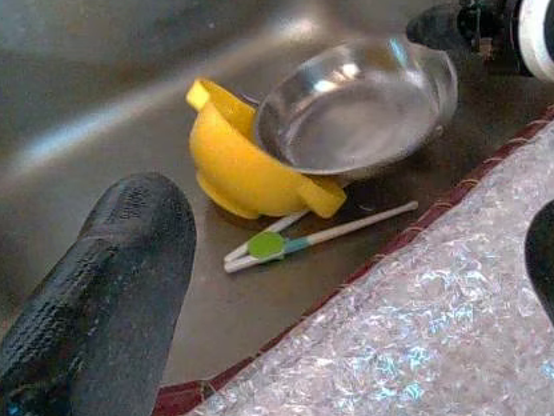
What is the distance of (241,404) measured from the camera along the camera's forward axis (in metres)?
0.155

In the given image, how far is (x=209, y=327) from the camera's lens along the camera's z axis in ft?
1.184

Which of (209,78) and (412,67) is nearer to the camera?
(412,67)

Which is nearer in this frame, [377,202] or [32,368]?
[32,368]

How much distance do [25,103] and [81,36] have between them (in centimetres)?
6.4

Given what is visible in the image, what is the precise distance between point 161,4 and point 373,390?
37.8 cm

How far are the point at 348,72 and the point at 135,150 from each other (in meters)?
0.188

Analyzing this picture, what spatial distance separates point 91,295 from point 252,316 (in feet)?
0.995

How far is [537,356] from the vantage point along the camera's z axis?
16.1 centimetres

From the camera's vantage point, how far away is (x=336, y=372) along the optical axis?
0.160 metres

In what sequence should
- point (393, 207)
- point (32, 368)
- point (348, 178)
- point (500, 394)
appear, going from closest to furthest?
1. point (32, 368)
2. point (500, 394)
3. point (348, 178)
4. point (393, 207)

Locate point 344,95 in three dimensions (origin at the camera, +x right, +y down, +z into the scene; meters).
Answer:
(0.056, -0.092, 0.434)

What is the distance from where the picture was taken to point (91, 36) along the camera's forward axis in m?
0.417

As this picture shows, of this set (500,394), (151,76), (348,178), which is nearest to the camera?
(500,394)

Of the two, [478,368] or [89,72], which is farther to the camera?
[89,72]

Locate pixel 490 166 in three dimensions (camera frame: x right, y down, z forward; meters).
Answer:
(0.090, -0.017, 0.217)

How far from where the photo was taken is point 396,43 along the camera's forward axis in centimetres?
42.0

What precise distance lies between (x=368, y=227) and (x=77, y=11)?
26.8 centimetres

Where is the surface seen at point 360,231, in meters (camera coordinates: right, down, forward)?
(0.064, 0.018, 0.405)

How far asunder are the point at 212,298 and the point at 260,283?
0.034 m

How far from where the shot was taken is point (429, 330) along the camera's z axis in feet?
0.551

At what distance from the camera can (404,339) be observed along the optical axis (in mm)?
166

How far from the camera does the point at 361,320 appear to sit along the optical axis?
0.170 meters
